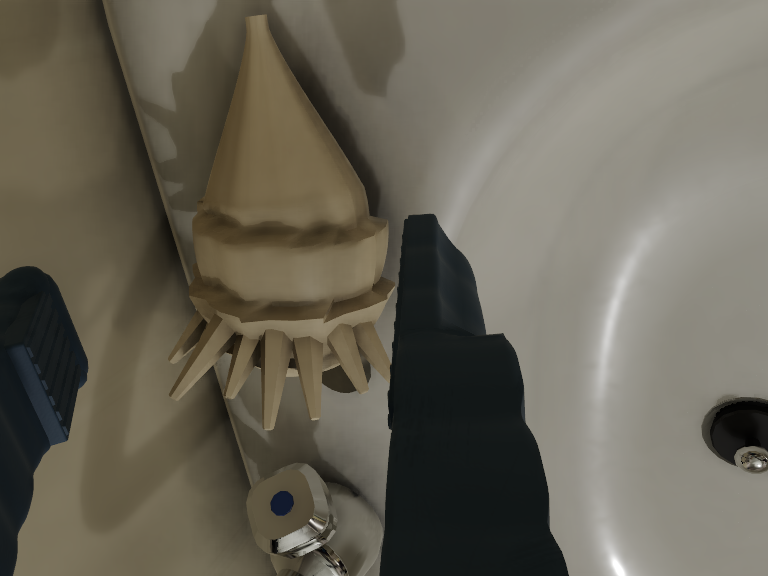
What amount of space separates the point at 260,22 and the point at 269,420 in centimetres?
14.0

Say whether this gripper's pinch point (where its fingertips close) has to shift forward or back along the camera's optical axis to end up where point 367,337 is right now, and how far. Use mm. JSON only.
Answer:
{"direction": "forward", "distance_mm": 38}

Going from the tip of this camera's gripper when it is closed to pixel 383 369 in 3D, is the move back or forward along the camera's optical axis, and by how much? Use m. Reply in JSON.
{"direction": "forward", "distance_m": 0.036}

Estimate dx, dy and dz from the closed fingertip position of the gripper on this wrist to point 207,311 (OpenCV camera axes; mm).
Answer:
(-75, 15, 45)

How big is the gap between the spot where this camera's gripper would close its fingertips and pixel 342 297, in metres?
0.044

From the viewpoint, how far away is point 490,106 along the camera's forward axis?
0.222 meters

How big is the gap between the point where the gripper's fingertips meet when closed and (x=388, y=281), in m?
0.063

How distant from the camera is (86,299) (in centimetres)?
28.4

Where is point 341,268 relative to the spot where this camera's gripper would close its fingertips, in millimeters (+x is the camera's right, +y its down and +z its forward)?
(-23, -1, 30)

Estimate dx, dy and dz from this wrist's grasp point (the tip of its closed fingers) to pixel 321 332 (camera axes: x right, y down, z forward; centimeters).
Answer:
(-3.0, 2.2, 3.0)

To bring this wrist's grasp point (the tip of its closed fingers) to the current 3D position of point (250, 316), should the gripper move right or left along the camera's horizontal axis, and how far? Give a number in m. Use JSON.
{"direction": "left", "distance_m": 0.055}

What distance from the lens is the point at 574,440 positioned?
16.88 inches

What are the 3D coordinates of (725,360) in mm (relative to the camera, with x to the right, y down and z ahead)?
(201, 43, 368)

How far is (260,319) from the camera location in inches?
8.80

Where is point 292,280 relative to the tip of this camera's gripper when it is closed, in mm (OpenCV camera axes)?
(-40, 3, 25)

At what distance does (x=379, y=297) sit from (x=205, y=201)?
7.4cm

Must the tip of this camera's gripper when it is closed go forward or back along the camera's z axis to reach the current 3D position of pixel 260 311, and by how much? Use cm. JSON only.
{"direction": "forward", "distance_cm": 3.2}

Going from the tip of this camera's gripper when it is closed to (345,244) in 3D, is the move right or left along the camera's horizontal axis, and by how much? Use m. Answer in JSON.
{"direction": "left", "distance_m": 0.021}

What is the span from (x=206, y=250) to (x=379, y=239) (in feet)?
0.212

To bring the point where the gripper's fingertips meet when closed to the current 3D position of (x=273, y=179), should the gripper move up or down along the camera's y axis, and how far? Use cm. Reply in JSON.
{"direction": "up", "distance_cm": 3.2}
